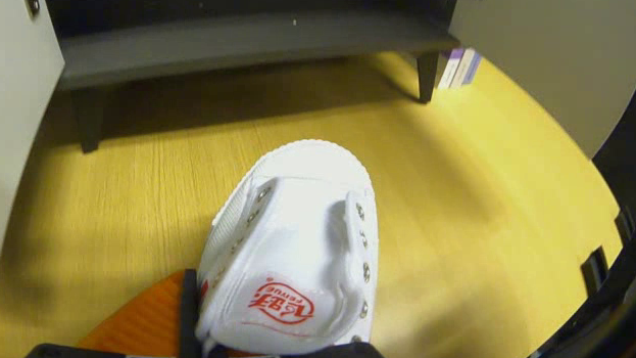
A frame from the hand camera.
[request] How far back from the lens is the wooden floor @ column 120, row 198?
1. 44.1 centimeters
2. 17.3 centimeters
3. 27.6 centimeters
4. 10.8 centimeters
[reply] 3
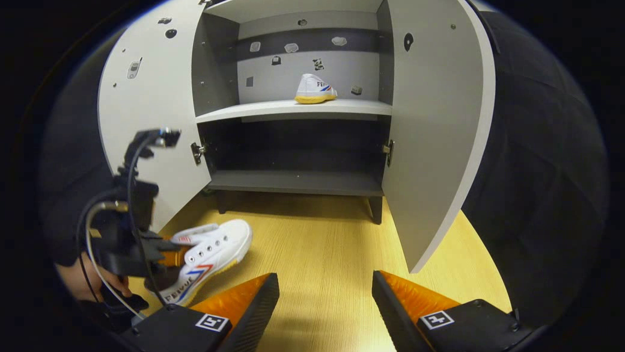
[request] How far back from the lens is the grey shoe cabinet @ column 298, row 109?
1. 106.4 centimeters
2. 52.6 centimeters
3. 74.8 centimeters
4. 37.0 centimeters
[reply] 4
